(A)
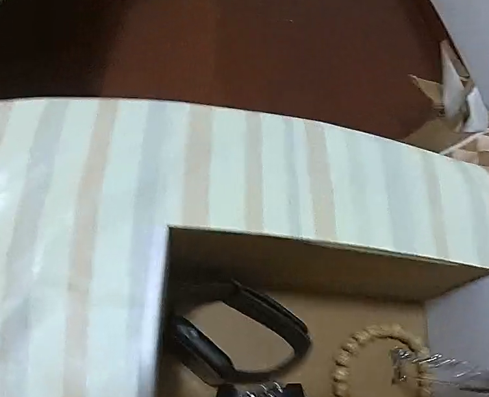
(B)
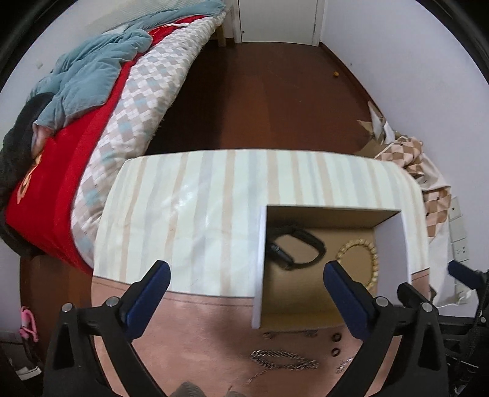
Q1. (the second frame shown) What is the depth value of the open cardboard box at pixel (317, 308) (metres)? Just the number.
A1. 0.200

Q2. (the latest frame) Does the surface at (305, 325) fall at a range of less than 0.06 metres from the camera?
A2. no

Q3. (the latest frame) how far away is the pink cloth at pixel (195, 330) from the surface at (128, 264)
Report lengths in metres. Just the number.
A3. 0.137

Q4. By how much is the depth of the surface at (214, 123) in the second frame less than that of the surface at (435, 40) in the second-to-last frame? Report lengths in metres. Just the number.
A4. 0.280

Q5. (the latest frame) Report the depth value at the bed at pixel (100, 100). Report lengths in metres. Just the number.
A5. 0.317

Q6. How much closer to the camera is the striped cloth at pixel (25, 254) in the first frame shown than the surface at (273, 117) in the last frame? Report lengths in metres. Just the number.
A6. 0.718

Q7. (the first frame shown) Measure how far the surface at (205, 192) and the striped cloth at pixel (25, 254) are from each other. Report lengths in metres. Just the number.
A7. 0.115

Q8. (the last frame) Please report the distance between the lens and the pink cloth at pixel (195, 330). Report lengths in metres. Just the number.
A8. 0.198

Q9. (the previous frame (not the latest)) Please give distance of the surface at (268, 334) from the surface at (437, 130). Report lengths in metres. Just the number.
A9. 0.654

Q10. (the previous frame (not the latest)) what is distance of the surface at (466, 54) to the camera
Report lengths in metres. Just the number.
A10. 1.064

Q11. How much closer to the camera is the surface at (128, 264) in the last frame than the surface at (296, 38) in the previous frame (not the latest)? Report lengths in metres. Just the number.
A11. 0.802

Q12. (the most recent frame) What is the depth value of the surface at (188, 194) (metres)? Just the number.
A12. 0.270

